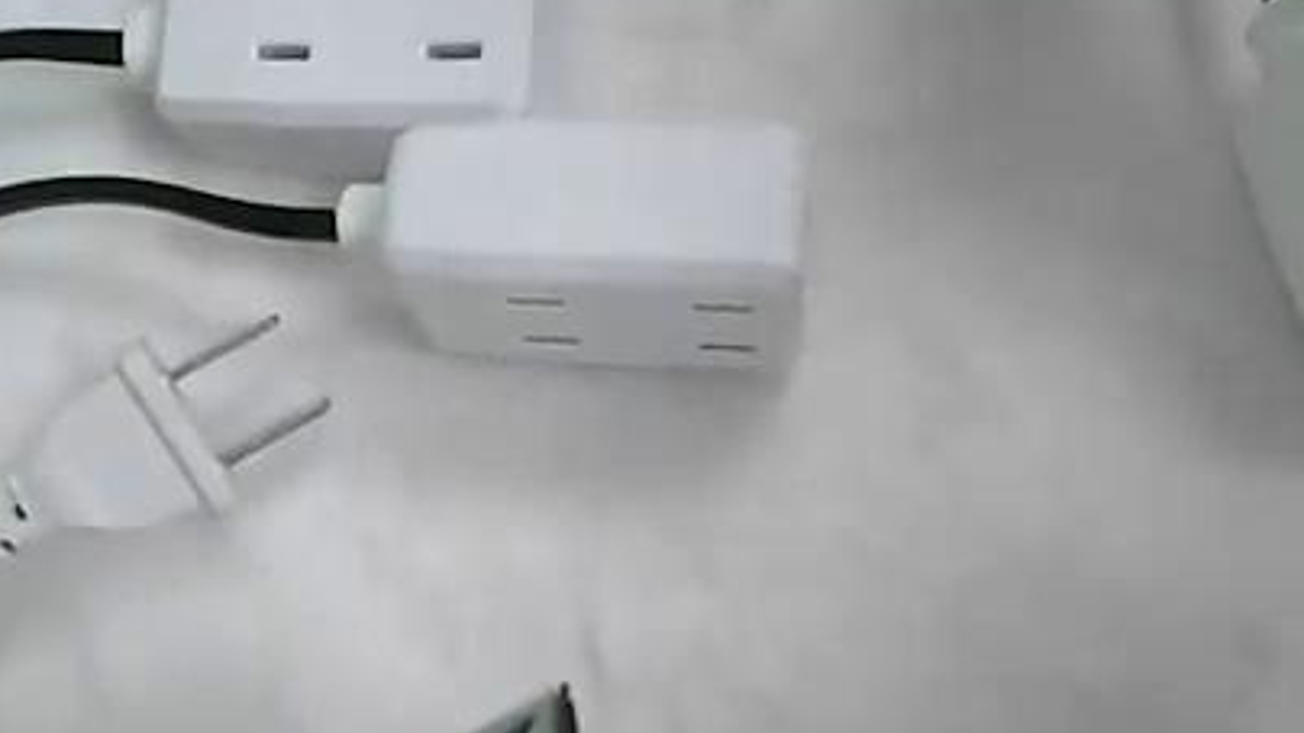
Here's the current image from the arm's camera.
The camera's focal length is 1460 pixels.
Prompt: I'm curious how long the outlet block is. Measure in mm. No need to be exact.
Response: 46mm

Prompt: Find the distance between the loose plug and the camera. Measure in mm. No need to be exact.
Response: 171mm

